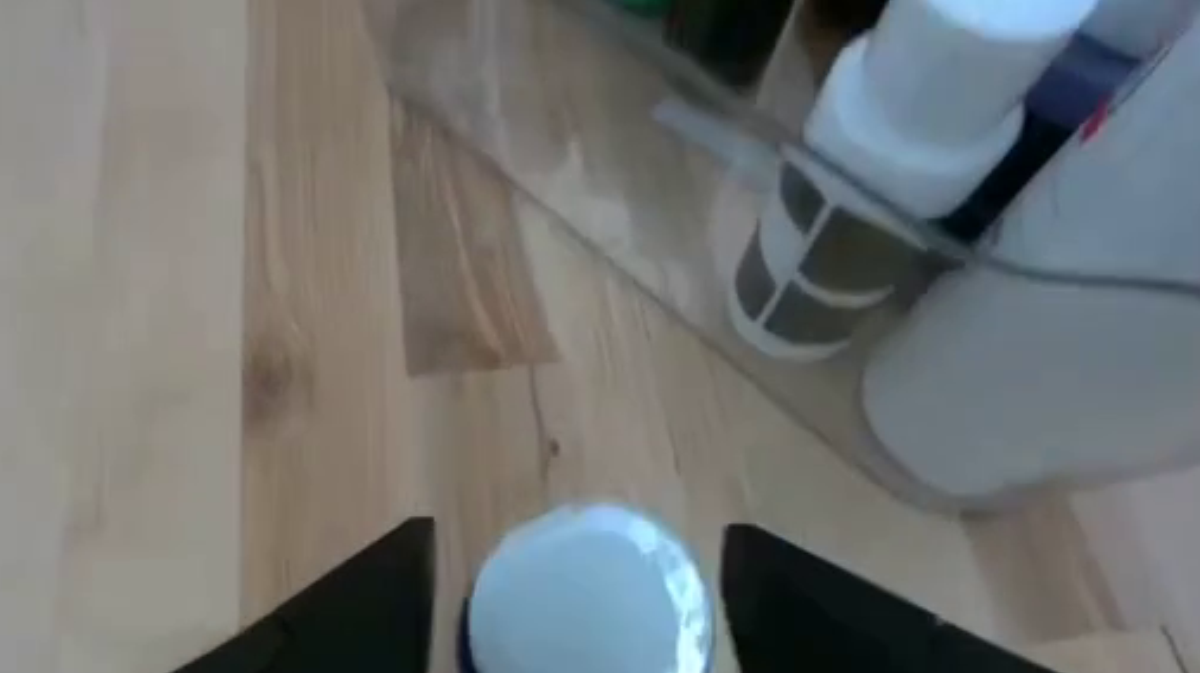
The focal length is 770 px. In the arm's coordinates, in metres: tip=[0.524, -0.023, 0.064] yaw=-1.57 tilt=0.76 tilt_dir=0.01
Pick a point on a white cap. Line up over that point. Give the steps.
White cap: at (591, 622)
Going straight down, the gripper lands at: (586, 551)
Gap right in the picture ~ -0.002 m
Gap up in the picture ~ -0.013 m
Picture right, in the arm's axes = (cos(yaw), sin(yaw)) = (cos(-1.57), sin(-1.57)) = (0.001, -1.000)
Picture up, in the arm's axes = (-sin(yaw), cos(yaw)) = (1.000, 0.001)
Move = gap right * picture right + gap up * picture up = -0.002 * (0.001, -1.000) + (-0.013) * (1.000, 0.001) = (-0.013, 0.002) m
Goal = tip + move = (0.524, -0.023) + (-0.013, 0.002) = (0.511, -0.021) m
Length of the move = sqrt((-0.013)**2 + 0.002**2) = 0.013 m
Lined up before moving (within 0.02 m)? 0.013 < 0.02, so yes
